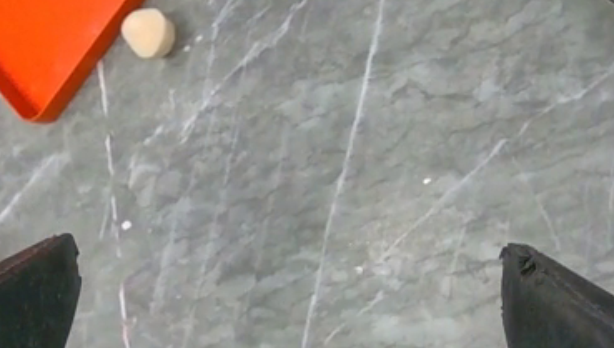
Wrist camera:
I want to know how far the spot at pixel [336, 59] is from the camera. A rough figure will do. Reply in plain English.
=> From the viewpoint of this photo, the spot at pixel [336, 59] is 42 centimeters away.
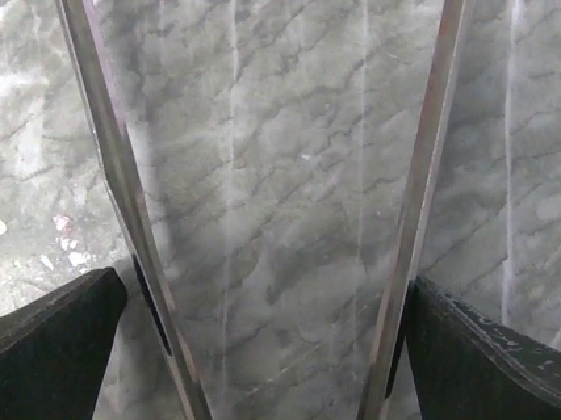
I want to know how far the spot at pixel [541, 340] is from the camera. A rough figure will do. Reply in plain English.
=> From the viewpoint of this photo, the spot at pixel [541, 340] is 15 centimeters away.
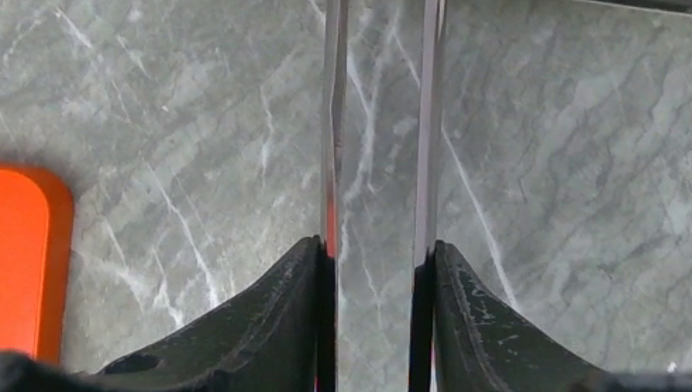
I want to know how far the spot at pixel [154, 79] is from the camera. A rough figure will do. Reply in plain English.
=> From the viewpoint of this photo, the spot at pixel [154, 79] is 22 centimeters away.
